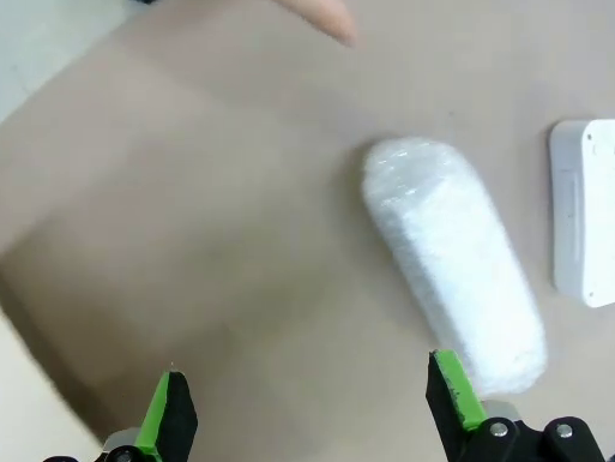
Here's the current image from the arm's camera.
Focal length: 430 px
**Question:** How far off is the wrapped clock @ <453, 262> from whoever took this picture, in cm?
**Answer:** 22.5 cm

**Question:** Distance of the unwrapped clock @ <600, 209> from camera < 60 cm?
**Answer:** yes

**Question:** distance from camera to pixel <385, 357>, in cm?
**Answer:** 31.4 cm

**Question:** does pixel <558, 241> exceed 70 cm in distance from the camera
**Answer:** no

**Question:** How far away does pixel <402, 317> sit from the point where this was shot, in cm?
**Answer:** 30.9 cm

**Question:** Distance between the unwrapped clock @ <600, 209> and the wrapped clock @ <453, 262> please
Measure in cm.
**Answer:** 13.5 cm

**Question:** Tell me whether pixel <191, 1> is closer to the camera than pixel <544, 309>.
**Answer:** yes

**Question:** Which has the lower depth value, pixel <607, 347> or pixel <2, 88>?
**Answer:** pixel <607, 347>

